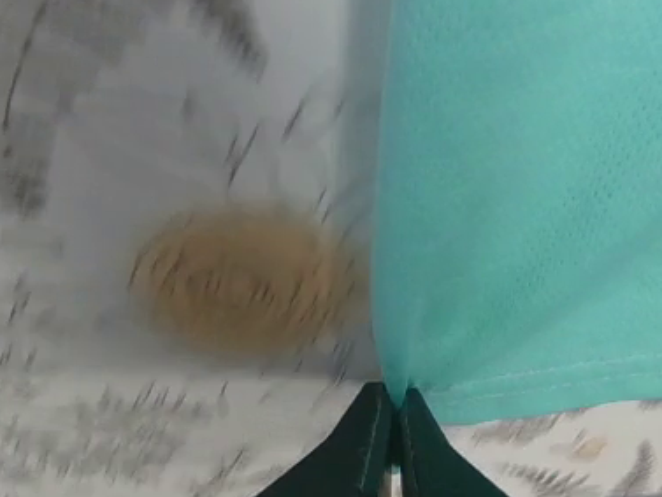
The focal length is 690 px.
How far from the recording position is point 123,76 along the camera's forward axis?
0.099 metres

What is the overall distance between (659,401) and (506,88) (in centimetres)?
11.3

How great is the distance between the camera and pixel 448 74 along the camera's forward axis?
101 mm

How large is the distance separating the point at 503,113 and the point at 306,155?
0.031 m

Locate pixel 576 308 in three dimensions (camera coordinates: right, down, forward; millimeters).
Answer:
(51, 12, 138)

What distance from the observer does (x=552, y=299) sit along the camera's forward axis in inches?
5.28

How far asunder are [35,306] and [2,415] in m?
0.037

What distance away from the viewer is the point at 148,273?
12.5 cm

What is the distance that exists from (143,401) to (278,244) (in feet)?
0.178

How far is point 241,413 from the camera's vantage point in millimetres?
159

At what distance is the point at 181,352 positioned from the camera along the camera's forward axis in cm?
14.1

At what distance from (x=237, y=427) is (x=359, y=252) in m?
0.061

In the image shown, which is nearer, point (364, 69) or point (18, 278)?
point (364, 69)

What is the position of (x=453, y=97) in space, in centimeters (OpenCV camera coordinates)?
(1.8, -2.2, 10.4)

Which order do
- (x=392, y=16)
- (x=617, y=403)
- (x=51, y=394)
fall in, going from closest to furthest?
(x=392, y=16) < (x=51, y=394) < (x=617, y=403)

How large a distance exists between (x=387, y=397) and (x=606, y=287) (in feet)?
0.163

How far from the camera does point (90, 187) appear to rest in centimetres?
11.1

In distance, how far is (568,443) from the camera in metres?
0.185

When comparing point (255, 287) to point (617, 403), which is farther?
point (617, 403)

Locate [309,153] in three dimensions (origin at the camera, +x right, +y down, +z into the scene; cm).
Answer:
(-0.3, -1.5, 11.1)

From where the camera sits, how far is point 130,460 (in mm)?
168

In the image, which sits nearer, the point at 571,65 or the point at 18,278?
the point at 571,65

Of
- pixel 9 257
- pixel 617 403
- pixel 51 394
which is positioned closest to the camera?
pixel 9 257
